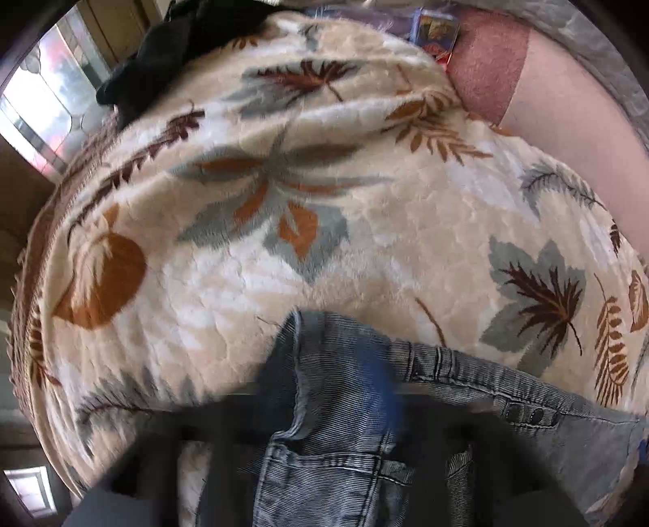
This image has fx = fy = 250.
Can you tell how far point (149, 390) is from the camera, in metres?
0.134 metres from the camera.
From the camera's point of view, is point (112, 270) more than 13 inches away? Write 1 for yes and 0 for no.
0
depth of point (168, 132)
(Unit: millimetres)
Around 204 millimetres.
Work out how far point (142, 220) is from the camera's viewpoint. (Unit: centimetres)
14.8 centimetres from the camera.
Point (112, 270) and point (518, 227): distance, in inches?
They're about 13.7 inches apart.
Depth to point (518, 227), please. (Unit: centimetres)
17.7 centimetres or so.
